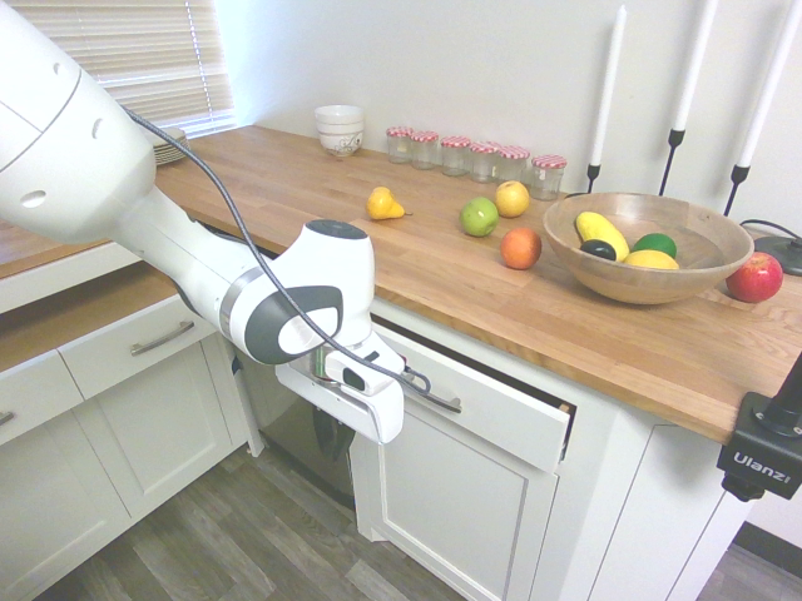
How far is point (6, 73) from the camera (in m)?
0.25
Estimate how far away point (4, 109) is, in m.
0.26
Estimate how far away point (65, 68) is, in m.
0.28
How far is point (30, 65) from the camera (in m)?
0.26
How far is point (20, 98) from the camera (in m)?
0.26
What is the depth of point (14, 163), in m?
0.27
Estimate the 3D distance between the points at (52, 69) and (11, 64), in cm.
2.1
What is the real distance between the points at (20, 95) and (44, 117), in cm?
1.4
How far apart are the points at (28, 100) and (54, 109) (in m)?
0.01
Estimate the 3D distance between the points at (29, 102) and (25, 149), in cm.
2.5
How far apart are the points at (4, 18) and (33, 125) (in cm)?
5.5
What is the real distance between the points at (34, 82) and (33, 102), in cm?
1.1
